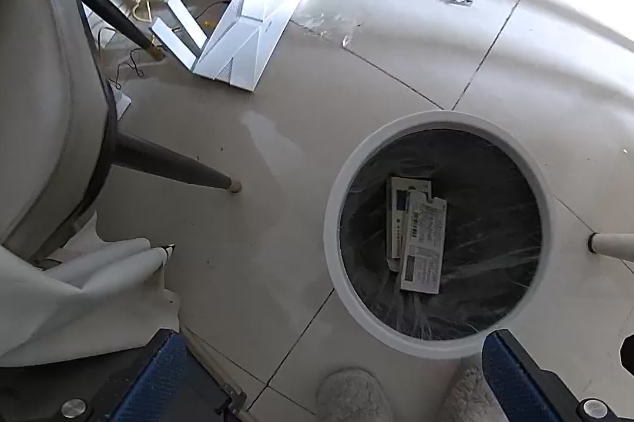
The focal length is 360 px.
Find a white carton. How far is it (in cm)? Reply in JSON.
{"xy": [425, 222], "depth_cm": 52.9}
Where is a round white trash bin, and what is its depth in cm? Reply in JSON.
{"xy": [523, 264], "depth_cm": 38.6}
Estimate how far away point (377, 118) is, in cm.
62.0
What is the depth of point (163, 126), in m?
0.647
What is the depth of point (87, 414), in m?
0.065
